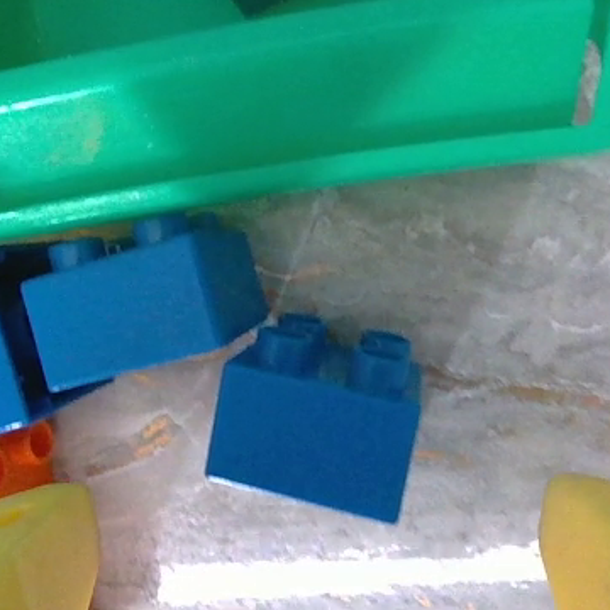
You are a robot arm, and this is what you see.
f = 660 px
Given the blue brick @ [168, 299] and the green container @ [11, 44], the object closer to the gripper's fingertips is the blue brick.
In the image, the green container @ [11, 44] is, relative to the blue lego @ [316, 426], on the left.
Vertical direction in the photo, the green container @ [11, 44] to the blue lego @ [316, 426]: down.
